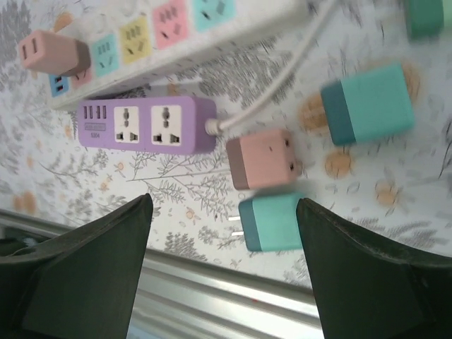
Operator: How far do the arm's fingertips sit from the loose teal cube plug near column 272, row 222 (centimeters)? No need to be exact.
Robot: about 7 centimetres
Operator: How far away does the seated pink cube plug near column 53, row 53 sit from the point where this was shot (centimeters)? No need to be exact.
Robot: about 25 centimetres
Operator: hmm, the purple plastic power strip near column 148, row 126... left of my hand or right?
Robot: left
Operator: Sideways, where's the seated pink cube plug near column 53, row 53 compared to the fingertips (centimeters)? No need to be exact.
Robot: 16 centimetres to the left
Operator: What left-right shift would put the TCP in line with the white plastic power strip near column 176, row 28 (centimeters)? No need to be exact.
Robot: 4 centimetres to the left
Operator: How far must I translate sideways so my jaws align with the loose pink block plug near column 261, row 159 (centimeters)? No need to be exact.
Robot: 3 centimetres to the right
